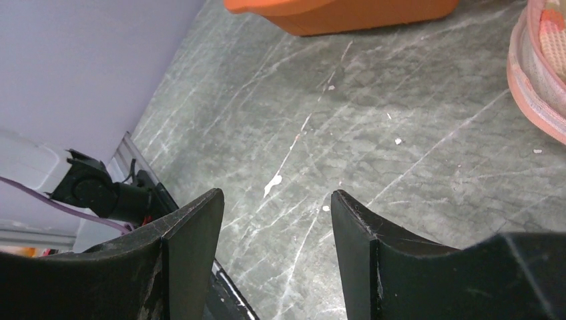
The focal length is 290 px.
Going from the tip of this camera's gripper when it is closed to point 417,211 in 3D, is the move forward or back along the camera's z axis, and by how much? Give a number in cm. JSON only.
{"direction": "forward", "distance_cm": 8.6}

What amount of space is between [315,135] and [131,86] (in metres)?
0.555

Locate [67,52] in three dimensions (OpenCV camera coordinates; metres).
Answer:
(-0.455, -0.219, 0.590)

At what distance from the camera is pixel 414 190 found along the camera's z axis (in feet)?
0.793

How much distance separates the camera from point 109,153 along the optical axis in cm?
70.5

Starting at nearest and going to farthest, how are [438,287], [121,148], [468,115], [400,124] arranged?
[438,287]
[468,115]
[400,124]
[121,148]

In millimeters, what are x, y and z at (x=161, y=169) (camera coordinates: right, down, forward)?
(-239, 21, 546)

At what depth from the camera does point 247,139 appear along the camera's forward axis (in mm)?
409

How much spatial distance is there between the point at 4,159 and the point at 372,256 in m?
0.470

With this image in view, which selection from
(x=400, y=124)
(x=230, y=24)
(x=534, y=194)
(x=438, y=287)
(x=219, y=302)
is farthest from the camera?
(x=230, y=24)

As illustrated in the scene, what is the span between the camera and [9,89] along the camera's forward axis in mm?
557

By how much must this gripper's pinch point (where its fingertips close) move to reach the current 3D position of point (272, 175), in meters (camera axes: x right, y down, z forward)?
(-0.013, 0.001, 0.204)

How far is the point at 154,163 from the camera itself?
574mm

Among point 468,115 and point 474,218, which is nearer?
point 474,218

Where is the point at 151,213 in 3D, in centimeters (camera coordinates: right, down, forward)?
(-23.2, 9.3, 49.1)

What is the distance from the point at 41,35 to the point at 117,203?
389 millimetres

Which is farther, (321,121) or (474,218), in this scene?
(321,121)

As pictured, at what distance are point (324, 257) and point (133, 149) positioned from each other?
560 mm

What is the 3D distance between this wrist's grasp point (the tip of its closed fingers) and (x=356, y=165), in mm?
155

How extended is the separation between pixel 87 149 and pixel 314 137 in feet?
1.995

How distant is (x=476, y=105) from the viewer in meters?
0.233

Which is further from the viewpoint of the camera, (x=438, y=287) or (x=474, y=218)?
(x=474, y=218)

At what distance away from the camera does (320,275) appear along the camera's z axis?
27.1 cm

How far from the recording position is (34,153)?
0.377 m

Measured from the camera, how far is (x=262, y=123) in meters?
0.399

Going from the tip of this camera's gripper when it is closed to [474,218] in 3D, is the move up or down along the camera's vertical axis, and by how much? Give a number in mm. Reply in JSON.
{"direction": "down", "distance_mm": 25}

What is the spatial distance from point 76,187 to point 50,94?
32.3 cm
